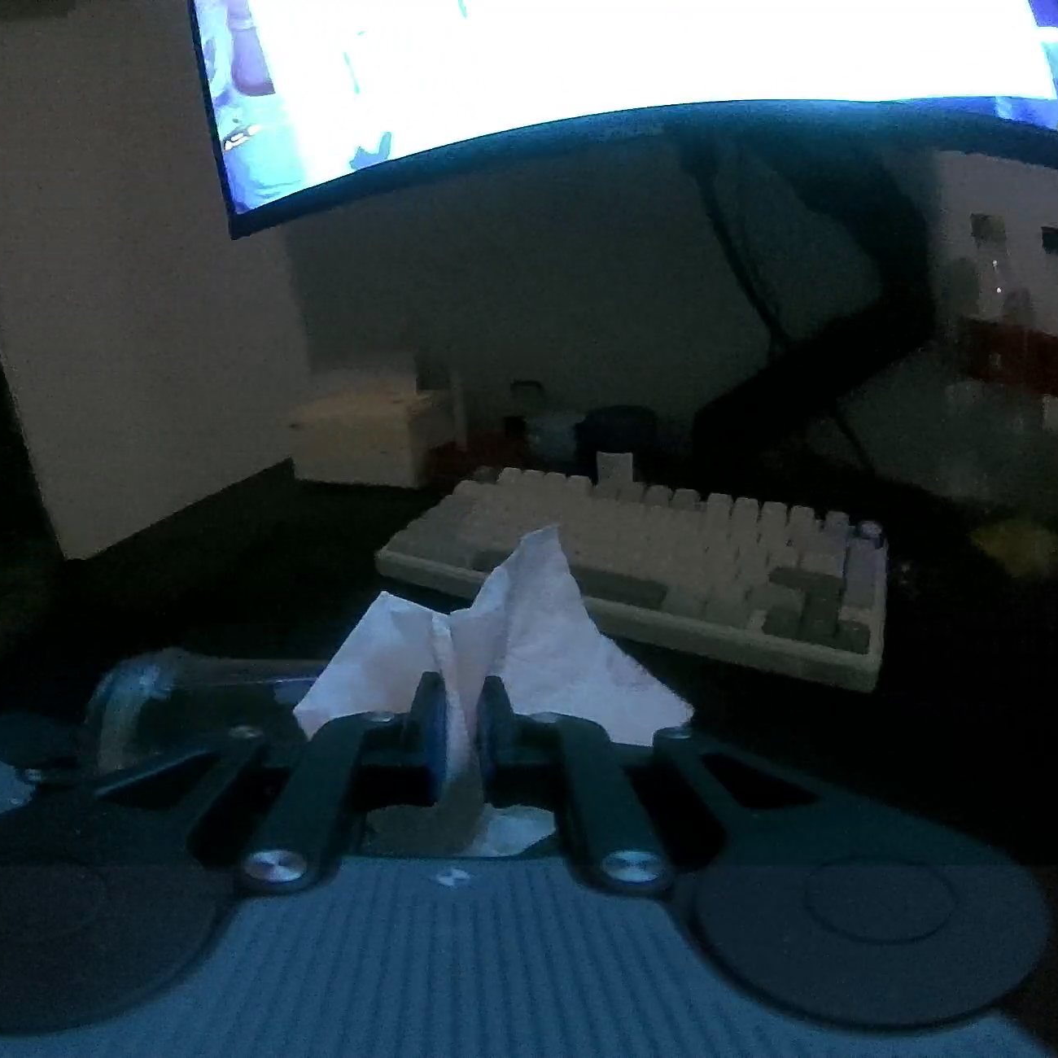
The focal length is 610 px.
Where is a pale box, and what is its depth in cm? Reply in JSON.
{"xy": [369, 435], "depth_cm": 52.5}
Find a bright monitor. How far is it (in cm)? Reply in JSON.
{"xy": [621, 64], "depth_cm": 20.7}
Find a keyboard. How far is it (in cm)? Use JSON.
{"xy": [662, 570], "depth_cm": 31.5}
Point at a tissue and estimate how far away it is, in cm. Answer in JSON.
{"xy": [539, 627], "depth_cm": 14.8}
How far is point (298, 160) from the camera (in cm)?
32.4
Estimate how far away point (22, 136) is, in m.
0.719
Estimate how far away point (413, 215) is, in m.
0.580
